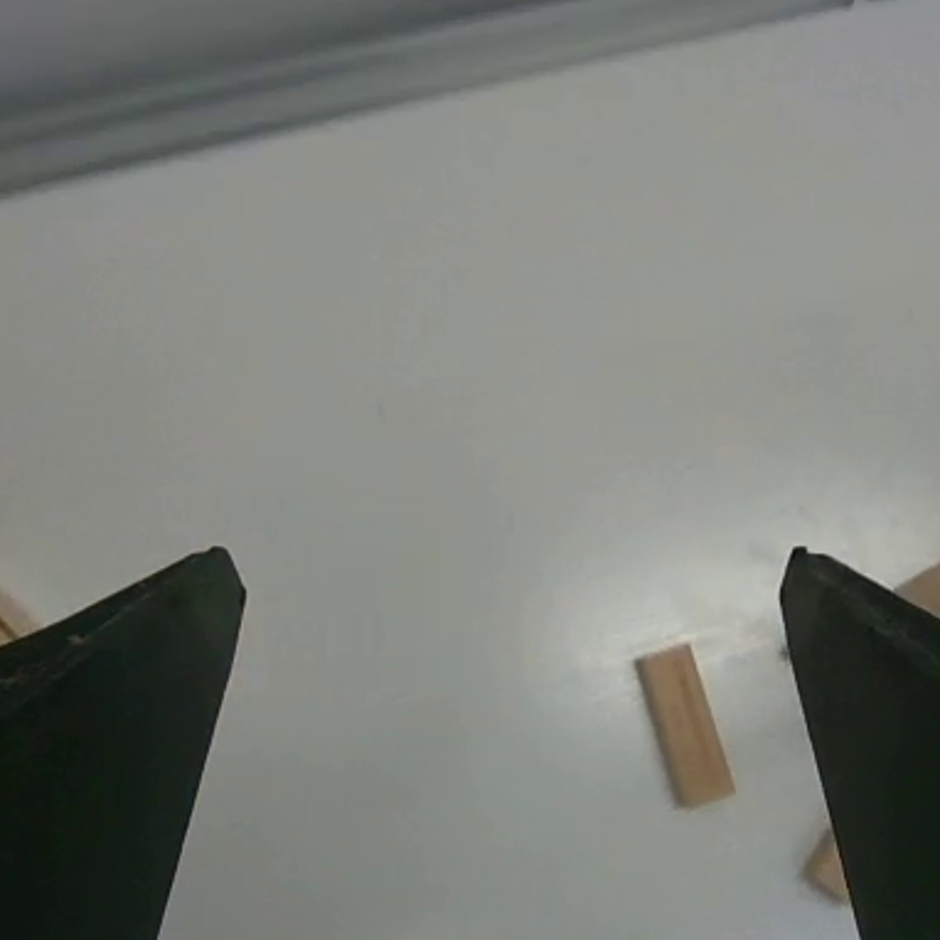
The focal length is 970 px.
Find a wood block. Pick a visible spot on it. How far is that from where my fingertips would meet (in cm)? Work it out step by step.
Where the fingertips would meet: pixel (504, 576), depth: about 14.9 cm
Wood block: pixel (673, 682), depth: about 47.2 cm
Ahead = object depth - fingertip depth = 47.2 - 14.9 = 32.3 cm
Right of the fingertips: about 6.8 cm
Down from the fingertips: about 9.2 cm
Straight-line distance = sqrt(ahead^2 + right^2 + down^2) = sqrt(32.3^2 + 6.8^2 + 9.2^2) = 34.3 cm
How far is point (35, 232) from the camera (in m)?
0.508
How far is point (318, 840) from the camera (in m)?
0.445
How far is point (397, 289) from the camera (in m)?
0.520
